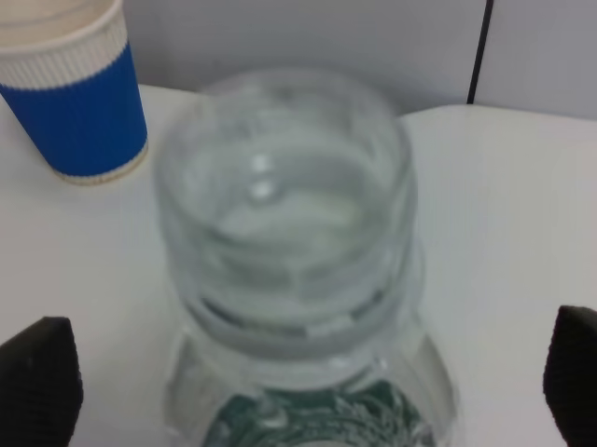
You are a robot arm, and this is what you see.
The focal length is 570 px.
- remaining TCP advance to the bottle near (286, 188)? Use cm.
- 21.6 centimetres
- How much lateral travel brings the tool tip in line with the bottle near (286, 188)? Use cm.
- 0.4 centimetres left
